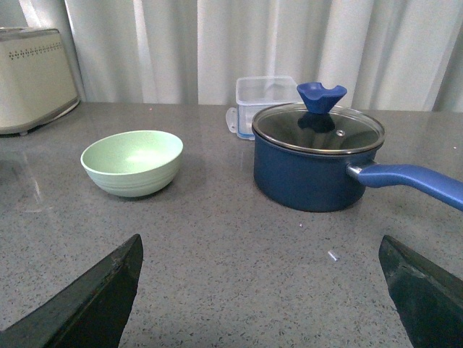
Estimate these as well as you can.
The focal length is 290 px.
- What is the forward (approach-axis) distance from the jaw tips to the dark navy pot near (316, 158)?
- 21.3 cm
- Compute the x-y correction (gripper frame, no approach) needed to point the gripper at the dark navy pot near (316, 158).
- Right 8.6 cm / down 7.3 cm
